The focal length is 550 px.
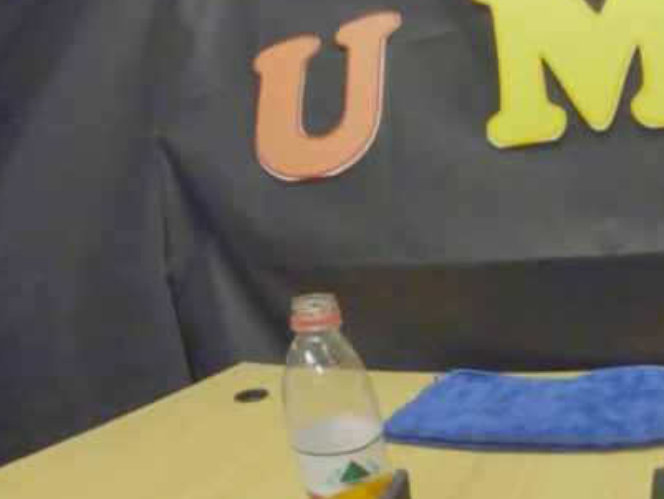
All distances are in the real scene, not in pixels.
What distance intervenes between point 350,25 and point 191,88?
0.424m

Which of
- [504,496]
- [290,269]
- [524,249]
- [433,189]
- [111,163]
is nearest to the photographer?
[504,496]

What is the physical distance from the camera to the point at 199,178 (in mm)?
1140

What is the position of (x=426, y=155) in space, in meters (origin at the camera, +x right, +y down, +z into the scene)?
(0.143, -0.170, 0.838)

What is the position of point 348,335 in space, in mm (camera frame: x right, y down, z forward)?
(27, 174, 982)

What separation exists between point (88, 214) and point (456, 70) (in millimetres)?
827

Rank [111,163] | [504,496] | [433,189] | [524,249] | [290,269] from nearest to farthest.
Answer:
[504,496] < [524,249] < [433,189] < [290,269] < [111,163]

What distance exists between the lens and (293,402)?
1.080 ft

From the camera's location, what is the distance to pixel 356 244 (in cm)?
92.7

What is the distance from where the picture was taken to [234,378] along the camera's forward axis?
0.986 metres

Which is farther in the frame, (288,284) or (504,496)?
(288,284)

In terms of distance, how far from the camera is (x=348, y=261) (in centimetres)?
94.1

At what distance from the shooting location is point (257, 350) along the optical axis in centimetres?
117.1

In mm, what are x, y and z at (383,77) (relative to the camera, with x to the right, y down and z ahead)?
(72, -331, 887)

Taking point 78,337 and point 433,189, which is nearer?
point 433,189

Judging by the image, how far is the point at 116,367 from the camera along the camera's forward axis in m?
1.150

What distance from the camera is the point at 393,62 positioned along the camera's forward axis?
2.870 feet

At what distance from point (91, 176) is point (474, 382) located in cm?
93.4

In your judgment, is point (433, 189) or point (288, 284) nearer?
point (433, 189)

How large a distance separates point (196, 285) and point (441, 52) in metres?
0.775

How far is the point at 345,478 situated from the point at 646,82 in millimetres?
640

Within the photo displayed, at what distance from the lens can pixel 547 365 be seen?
759 mm

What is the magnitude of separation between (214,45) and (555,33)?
0.754m
